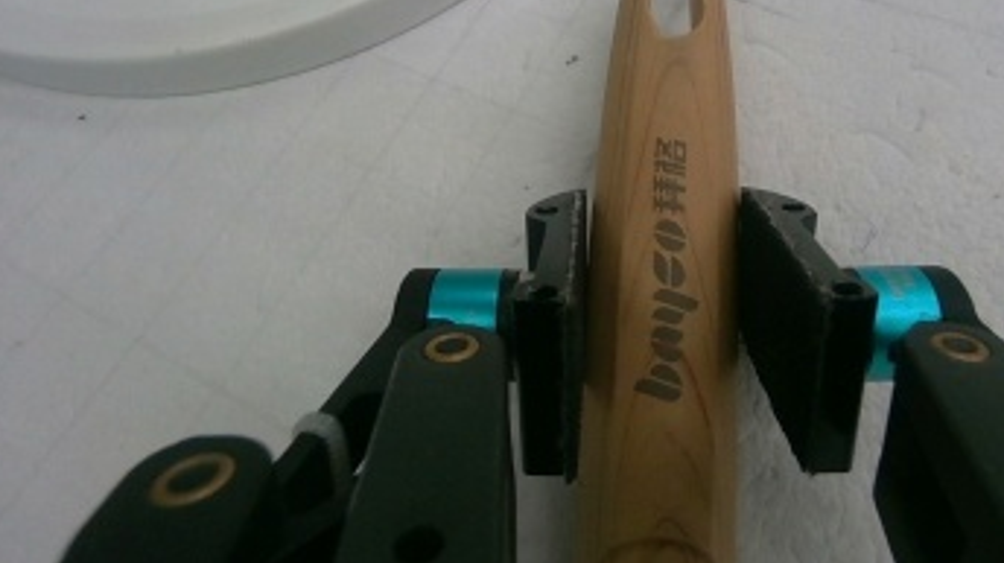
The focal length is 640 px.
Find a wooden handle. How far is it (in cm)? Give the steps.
Position in the image: (661, 208)
Edges: (592, 244), (735, 246)
Size in the image = sqrt((735 - 592)**2 + (246 - 244)**2) = 143 px
Real size ~ 1.9 cm
Distance = focal length * real size / size in the image = 640 * 1.9 / 143 = 8.5 cm
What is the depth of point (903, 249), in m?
0.112
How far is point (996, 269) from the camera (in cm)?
10.9
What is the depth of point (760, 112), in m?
0.125
